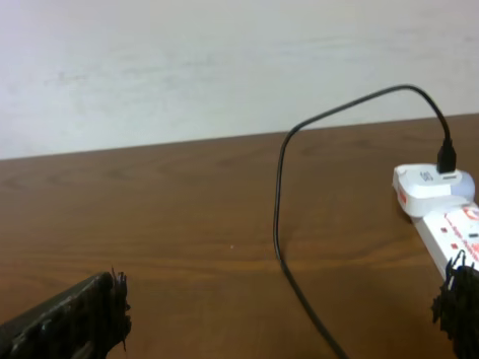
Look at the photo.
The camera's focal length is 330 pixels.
Where does the strip at column 473, row 238 sit, left or right, with respect to the gripper?
From what I can see, right.

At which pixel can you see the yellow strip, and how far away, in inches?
The camera can't see the yellow strip from here.

